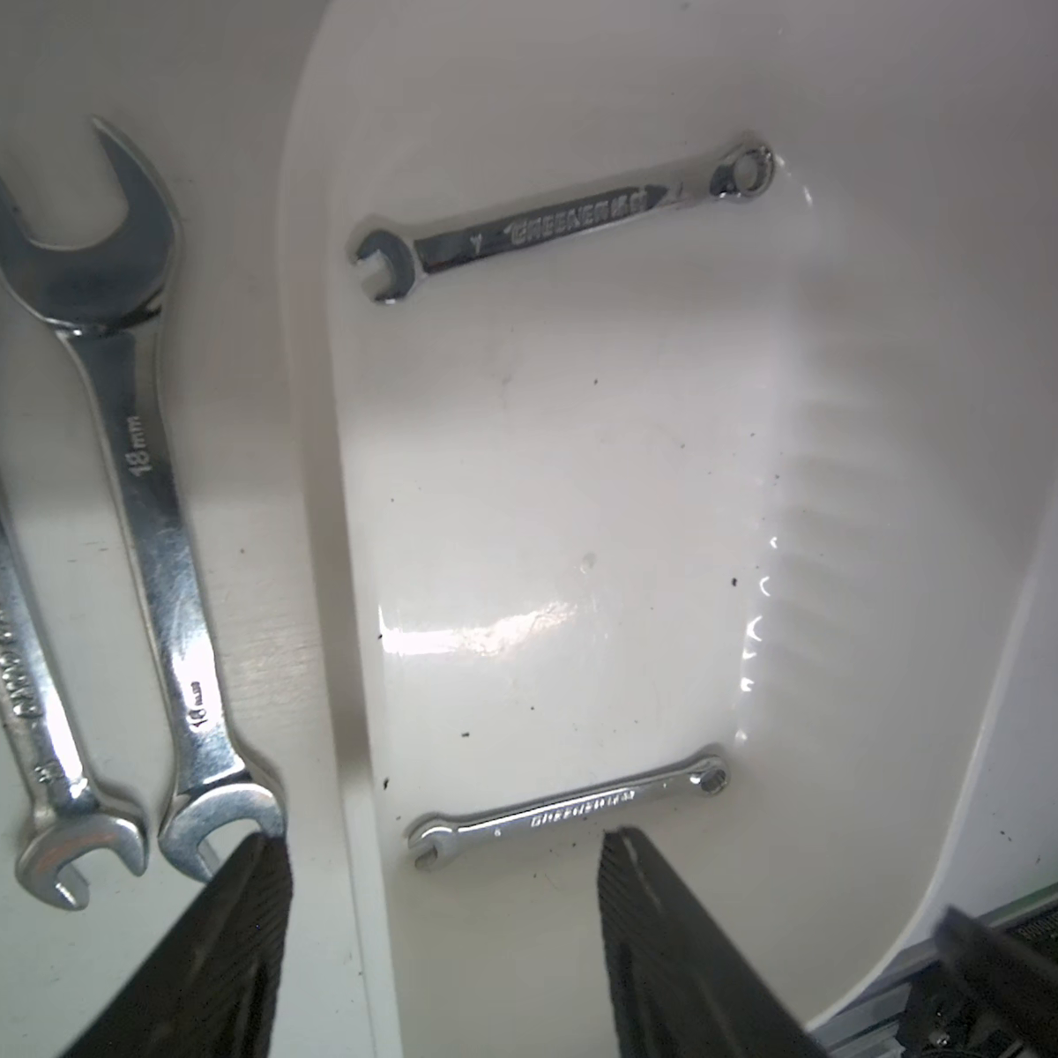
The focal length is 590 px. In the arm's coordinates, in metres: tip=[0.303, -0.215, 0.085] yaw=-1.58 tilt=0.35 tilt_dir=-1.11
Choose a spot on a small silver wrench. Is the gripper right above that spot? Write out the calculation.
Small silver wrench: at (438, 835)
Where the gripper would land: (368, 633)
Offset right in the picture ≈ 0.019 m
Offset up in the picture ≈ -0.071 m
Picture right, in the arm's axes = (cos(yaw), sin(yaw)) = (cos(-1.58), sin(-1.58)) = (-0.009, -1.000)
Picture up, in the arm's axes = (-sin(yaw), cos(yaw)) = (1.000, -0.009)
Move = offset right · picture right + offset up · picture up = 0.019 · (-0.009, -1.000) + (-0.071) · (1.000, -0.009) = (-0.071, -0.018) m
Goal = tip + move = (0.303, -0.215) + (-0.071, -0.018) = (0.232, -0.233) m
Length of the move = √((-0.071)² + (-0.018)²) = 0.073 m
Lined up (within 0.02 m)? 0.073 ≥ 0.02, so no
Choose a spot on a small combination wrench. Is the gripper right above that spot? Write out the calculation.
Small combination wrench: at (720, 178)
Where the gripper would land: (368, 633)
Offset right in the picture ≈ 0.096 m
Offset up in the picture ≈ 0.109 m
Picture right, in the arm's axes = (cos(yaw), sin(yaw)) = (cos(-1.58), sin(-1.58)) = (-0.009, -1.000)
Picture up, in the arm's axes = (-sin(yaw), cos(yaw)) = (1.000, -0.009)
Move = offset right · picture right + offset up · picture up = 0.096 · (-0.009, -1.000) + 0.109 · (1.000, -0.009) = (0.108, -0.097) m
Goal = tip + move = (0.303, -0.215) + (0.108, -0.097) = (0.411, -0.312) m
Length of the move = √(0.108² + (-0.097)²) = 0.145 m
Lined up (within 0.02 m)? 0.145 ≥ 0.02, so no
